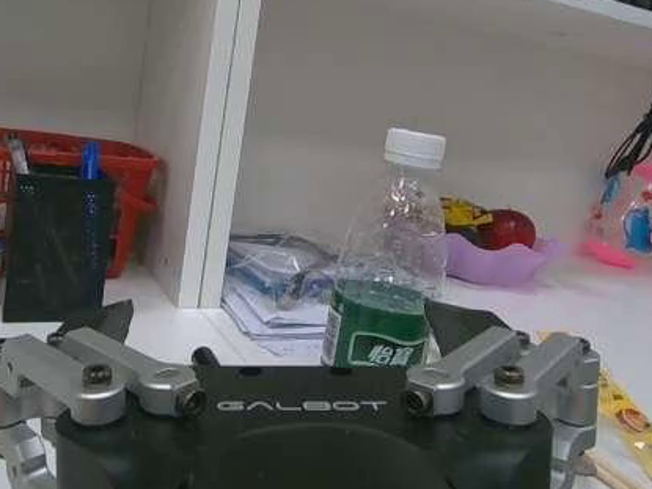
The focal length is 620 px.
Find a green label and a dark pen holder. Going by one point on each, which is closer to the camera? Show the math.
Green label: pixel (368, 332), depth ≈ 33.2 cm
Dark pen holder: pixel (63, 213), depth ≈ 44.7 cm
Compare the depths: 33.2 < 44.7
Closer: green label
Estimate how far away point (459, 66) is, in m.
0.889
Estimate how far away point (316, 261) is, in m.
0.573
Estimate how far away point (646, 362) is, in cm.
54.7
